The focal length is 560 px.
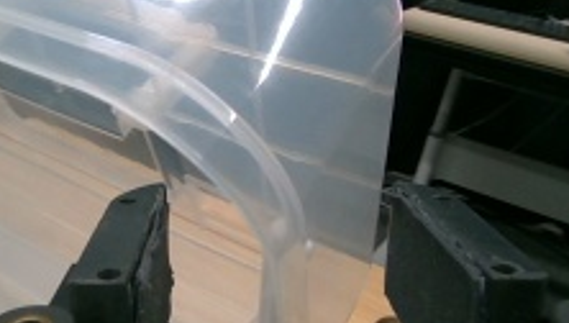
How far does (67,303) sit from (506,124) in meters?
2.02

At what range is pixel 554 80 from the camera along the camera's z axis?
1.14m

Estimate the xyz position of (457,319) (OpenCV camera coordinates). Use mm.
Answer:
(24, 22, 79)

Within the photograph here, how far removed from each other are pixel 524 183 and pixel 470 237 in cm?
174.7

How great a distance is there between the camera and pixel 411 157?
2.24 m

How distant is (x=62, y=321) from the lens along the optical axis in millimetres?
64

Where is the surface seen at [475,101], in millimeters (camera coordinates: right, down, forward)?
(611, -192, 1874)

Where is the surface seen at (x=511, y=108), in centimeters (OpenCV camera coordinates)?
(73.8, -17.0, 191.1)

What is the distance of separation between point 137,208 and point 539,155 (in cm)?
202.8

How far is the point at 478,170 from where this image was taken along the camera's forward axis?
1.73m

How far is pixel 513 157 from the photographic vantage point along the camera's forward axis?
171.1cm

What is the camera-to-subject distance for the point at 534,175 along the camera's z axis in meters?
1.68

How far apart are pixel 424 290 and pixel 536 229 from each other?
2.21 m

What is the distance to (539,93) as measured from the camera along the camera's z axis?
3.800ft

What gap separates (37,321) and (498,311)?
0.06 meters

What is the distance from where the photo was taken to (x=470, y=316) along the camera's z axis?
7.5cm

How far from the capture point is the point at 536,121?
189.9cm
